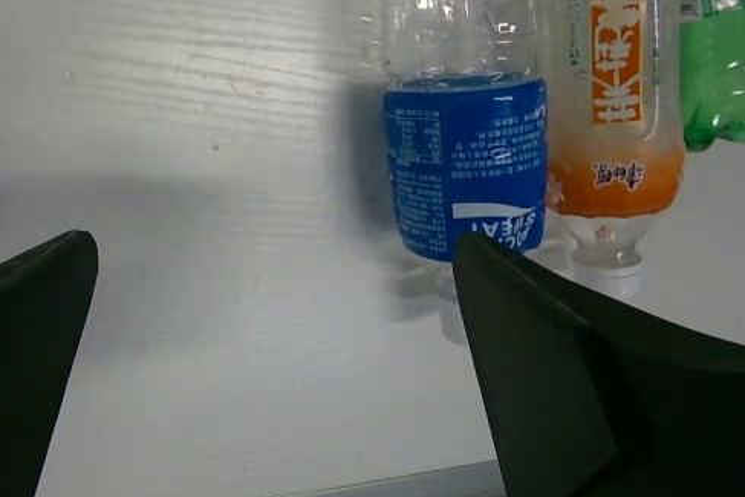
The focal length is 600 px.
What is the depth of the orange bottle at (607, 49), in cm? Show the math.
Physical span ≈ 5.3 cm
Endpoints: (546, 49), (676, 49)
Span in the image = 676 − 546 = 130 px
Depth = focal length × physical span / span in the image = 600 × 5.3 / 130 = 24.5 cm
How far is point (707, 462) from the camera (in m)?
0.059
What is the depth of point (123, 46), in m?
0.219
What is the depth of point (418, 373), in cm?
29.4
